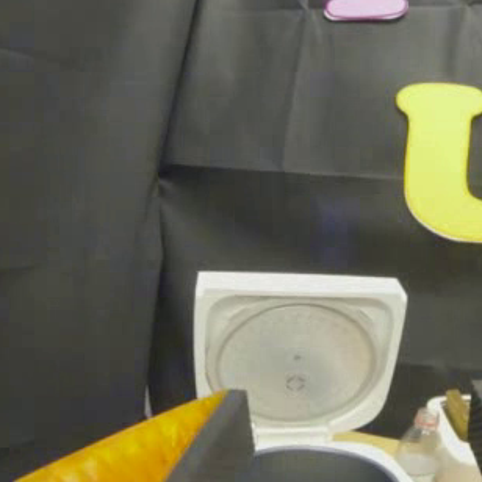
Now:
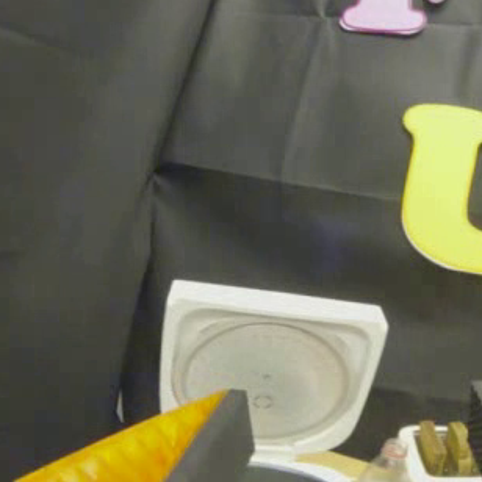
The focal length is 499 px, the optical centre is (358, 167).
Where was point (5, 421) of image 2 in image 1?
[40, 433]
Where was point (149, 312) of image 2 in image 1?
[170, 308]
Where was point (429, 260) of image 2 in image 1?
[435, 234]
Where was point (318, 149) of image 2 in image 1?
[316, 137]
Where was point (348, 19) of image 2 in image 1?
[332, 9]
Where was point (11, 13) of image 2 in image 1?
[5, 29]
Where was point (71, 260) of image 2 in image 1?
[87, 266]
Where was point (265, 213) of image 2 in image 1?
[271, 203]
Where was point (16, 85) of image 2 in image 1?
[17, 99]
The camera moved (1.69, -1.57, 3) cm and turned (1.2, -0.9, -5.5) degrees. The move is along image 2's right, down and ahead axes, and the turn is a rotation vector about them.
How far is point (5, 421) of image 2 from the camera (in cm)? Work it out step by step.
Same point in image 1: (40, 433)
Lens distortion: too large to triangulate
Depth ≈ 64.3 cm
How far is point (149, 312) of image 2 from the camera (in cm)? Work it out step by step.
Same point in image 1: (170, 308)
Lens distortion: too large to triangulate
Depth ≈ 100.2 cm
